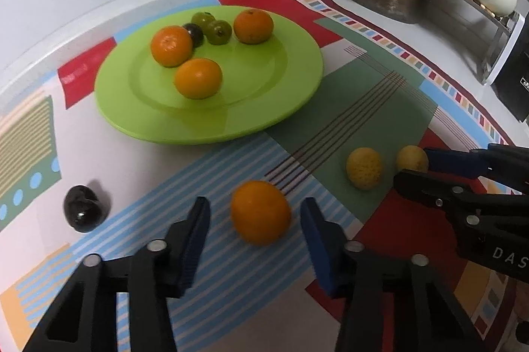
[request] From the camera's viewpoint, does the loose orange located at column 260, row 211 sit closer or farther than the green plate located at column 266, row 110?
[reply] closer
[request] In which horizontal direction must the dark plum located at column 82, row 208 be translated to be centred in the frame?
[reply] right
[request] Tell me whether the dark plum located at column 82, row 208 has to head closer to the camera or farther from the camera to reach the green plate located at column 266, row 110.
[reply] farther
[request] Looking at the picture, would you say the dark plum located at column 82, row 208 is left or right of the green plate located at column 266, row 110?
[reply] left
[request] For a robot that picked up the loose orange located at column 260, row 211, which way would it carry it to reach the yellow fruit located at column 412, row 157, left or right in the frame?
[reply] right
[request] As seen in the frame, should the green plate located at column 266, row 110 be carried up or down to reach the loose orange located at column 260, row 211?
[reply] down
